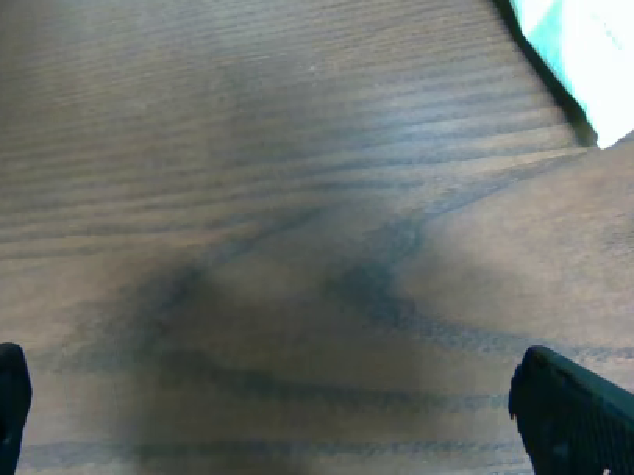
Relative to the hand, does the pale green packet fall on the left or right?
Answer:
Right
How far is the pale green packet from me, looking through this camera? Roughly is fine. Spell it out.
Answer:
Eighteen centimetres
